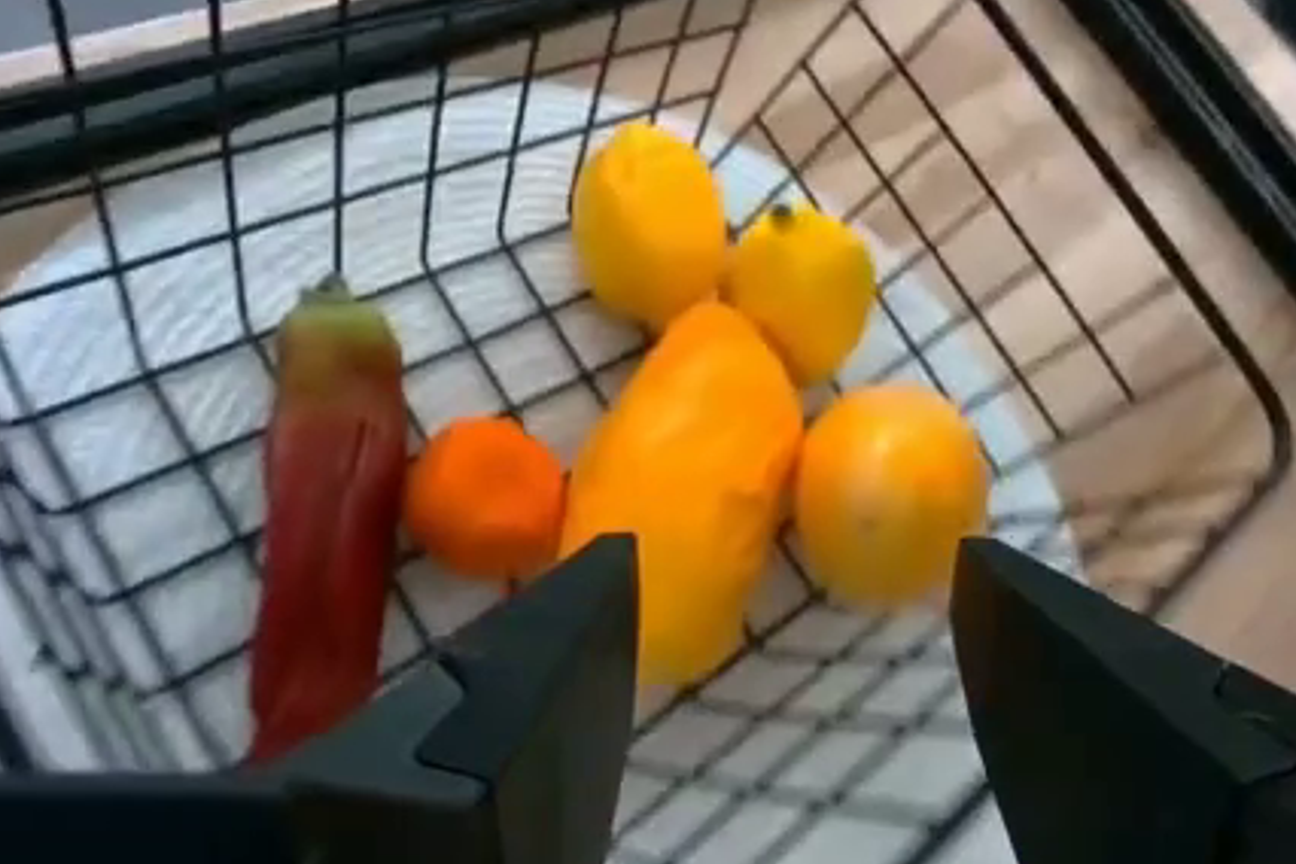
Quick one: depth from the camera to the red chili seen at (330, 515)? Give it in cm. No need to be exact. Around 23 centimetres.
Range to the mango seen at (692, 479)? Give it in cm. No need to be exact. It's roughly 26 centimetres from the lens.
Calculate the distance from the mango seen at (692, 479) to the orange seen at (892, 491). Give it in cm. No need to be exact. Roughly 6 centimetres in a straight line.
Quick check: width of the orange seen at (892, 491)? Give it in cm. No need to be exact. It's about 6 centimetres across.
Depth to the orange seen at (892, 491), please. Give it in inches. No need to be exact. It's about 11 inches away.
